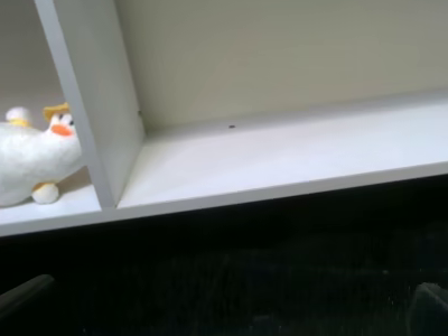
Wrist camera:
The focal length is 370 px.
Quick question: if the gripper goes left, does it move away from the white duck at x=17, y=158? no
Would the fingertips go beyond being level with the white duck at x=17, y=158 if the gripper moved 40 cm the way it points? yes
